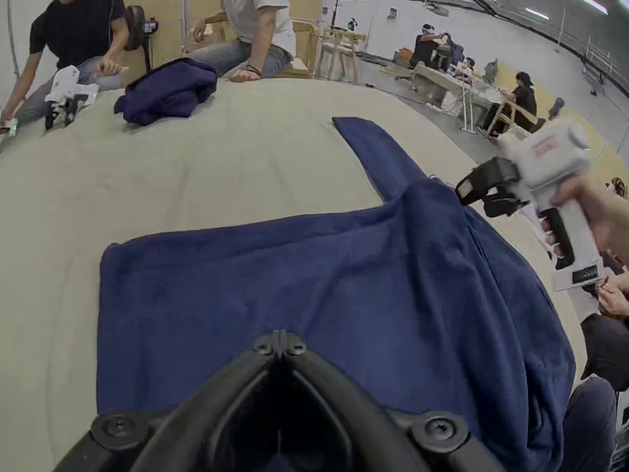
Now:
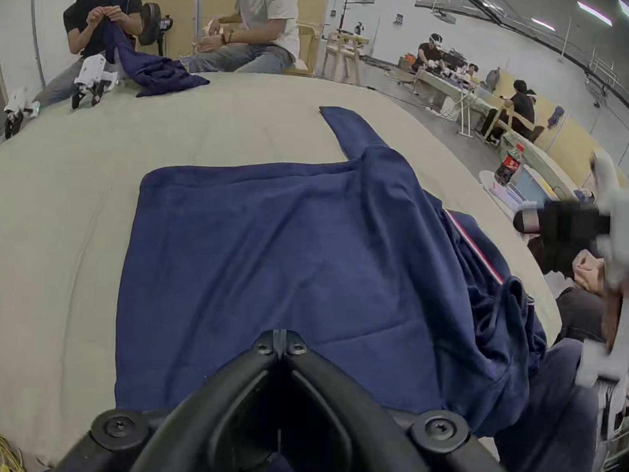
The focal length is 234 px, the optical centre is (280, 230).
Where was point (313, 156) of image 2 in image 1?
[337, 196]
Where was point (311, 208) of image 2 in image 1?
[347, 293]
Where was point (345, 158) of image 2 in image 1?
[378, 198]
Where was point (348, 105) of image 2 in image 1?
[365, 115]
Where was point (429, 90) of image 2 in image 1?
[428, 85]
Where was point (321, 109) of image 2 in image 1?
[335, 121]
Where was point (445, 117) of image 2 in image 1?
[446, 112]
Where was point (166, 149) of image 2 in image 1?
[141, 194]
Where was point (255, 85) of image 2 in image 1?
[251, 91]
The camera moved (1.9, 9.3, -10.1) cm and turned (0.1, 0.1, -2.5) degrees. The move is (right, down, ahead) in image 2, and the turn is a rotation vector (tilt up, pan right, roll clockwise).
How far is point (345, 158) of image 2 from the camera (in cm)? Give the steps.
In image 1: (378, 198)
Lens distortion: too large to triangulate
Depth by eye ≈ 43.3 cm
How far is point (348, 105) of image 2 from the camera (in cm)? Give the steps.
In image 1: (365, 115)
Lens distortion: too large to triangulate
Depth by eye ≈ 67.5 cm
